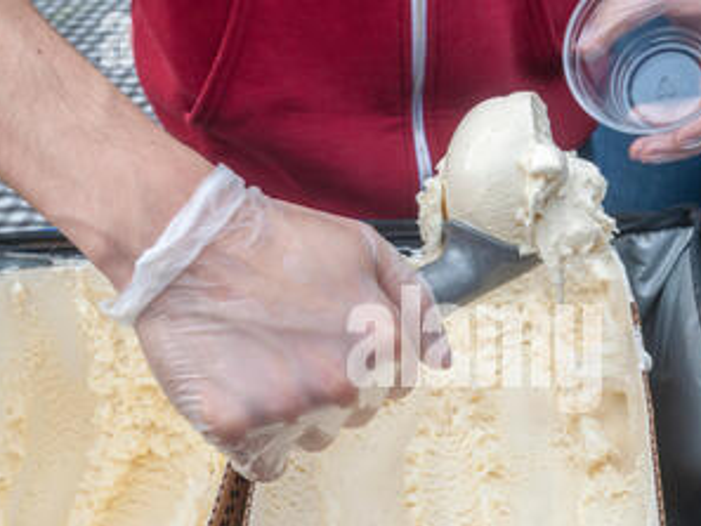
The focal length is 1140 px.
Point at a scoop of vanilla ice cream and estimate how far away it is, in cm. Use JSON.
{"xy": [518, 185], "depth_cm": 46.0}
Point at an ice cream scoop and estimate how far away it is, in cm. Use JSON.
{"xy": [473, 265], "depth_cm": 46.1}
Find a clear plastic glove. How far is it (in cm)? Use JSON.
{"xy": [272, 321], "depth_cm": 41.2}
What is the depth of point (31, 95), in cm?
41.7
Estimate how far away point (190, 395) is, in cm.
41.0
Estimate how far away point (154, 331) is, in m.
0.409
